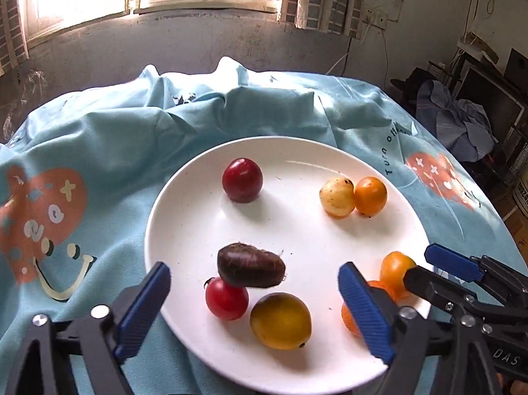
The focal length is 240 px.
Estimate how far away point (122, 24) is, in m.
0.590
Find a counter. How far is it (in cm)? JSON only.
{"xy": [72, 148], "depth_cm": 18.8}
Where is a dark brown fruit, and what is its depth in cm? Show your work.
Position in the image: (252, 266)
Edges: (217, 263), (285, 267)
Size in the image = √((285 − 217)² + (267 − 263)²) = 68 px
Actual size ≈ 3.9 cm
Distance = focal length × actual size ÷ size in the image = 240 × 3.9 ÷ 68 = 13.8 cm
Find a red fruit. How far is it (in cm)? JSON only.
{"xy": [226, 298], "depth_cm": 14.4}
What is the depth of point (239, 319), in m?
0.156
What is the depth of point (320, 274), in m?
0.190
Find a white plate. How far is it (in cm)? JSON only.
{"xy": [184, 209], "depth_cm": 20.4}
